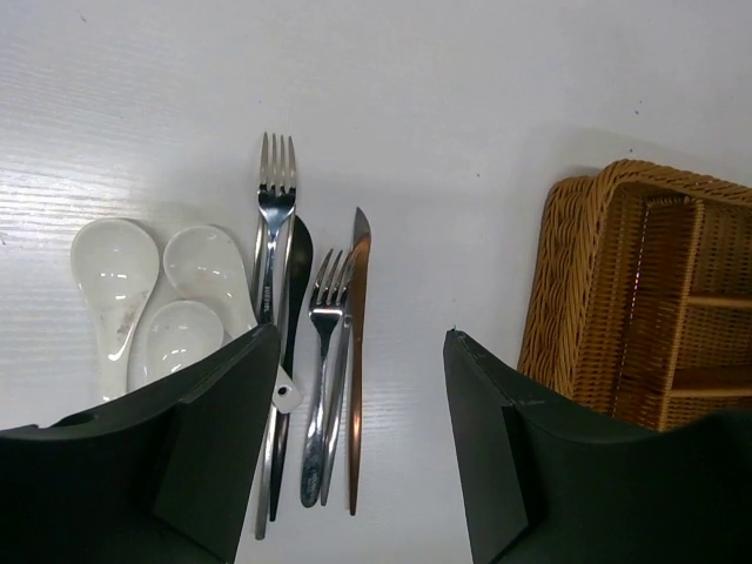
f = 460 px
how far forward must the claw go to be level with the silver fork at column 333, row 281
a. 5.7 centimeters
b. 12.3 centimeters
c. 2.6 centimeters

b

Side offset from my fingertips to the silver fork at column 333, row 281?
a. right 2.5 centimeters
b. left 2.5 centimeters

b

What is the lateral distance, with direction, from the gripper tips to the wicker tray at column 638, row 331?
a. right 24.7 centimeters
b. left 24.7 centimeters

a

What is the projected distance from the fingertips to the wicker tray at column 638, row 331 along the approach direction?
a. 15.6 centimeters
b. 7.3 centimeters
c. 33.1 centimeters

a

